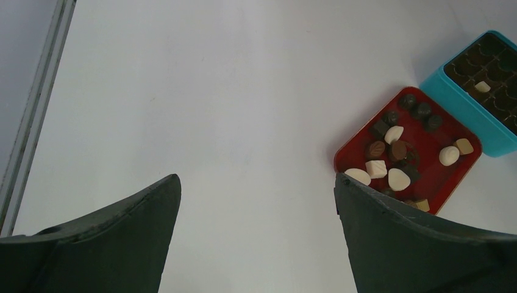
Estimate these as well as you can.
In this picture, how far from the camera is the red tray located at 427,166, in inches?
17.1
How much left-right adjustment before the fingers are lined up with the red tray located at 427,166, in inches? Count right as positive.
11.1
